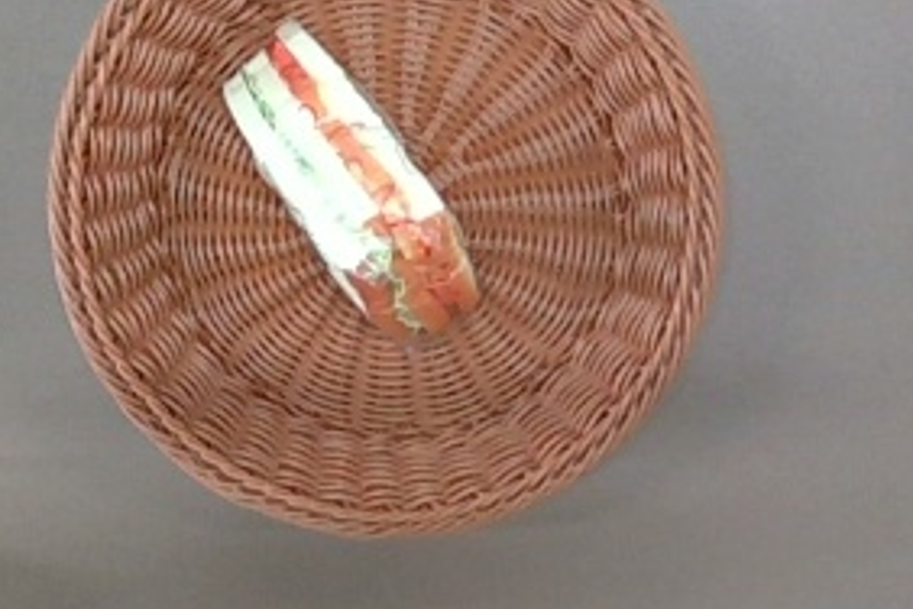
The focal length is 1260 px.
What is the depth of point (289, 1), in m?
0.570
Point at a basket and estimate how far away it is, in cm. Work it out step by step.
Position in the image: (169, 370)
Opposite edges: (50, 200), (720, 200)
Size in the image = 720 - 50 = 670 px
Real size ~ 29.1 cm
Distance = focal length * real size / size in the image = 1260 * 29.1 / 670 = 54.7 cm
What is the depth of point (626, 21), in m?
0.536
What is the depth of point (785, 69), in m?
0.593
